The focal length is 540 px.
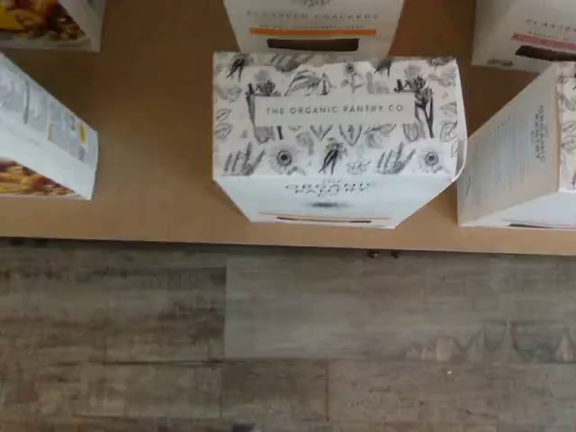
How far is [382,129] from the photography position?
26.0 cm

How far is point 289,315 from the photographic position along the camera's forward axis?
1.662 feet

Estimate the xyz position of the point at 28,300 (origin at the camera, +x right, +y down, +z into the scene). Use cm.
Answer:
(-25.1, 7.0, 51.3)

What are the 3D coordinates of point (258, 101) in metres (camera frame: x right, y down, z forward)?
(-0.018, -0.061, 0.266)

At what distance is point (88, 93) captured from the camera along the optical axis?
1.508ft

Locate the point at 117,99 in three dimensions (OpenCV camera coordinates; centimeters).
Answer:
(-15.0, -10.6, 45.9)

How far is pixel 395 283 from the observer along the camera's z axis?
1.670 feet

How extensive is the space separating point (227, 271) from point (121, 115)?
16.8 centimetres

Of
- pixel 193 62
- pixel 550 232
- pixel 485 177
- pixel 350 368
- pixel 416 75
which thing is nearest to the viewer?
pixel 416 75

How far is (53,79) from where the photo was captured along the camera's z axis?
461 millimetres

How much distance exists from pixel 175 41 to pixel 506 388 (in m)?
0.422

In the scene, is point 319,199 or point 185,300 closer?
point 319,199

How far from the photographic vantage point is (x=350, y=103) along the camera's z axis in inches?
10.30

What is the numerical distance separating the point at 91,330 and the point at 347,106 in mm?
362

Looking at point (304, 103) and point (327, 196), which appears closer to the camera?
point (304, 103)

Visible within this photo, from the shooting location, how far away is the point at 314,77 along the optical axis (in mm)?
264

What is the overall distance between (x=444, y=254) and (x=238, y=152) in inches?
11.94

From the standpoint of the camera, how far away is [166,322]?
50.8cm

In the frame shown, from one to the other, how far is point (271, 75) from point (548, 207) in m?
0.174

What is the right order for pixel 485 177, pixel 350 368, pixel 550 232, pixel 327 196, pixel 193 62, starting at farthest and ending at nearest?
pixel 350 368, pixel 193 62, pixel 550 232, pixel 485 177, pixel 327 196

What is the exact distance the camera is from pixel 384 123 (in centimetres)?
26.0

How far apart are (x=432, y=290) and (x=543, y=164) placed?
243 millimetres
